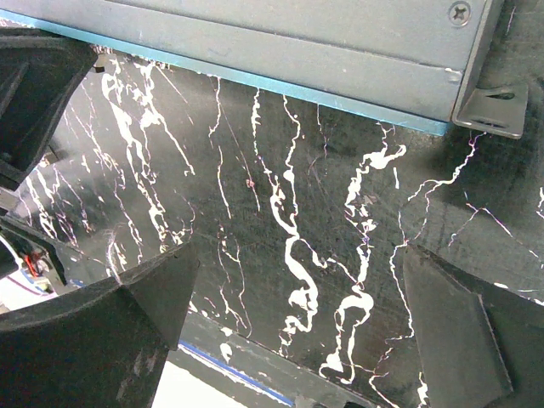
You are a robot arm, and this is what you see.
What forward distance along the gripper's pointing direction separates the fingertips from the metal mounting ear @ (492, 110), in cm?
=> 2.2
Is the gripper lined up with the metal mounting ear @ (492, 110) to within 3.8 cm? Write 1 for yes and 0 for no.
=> 0
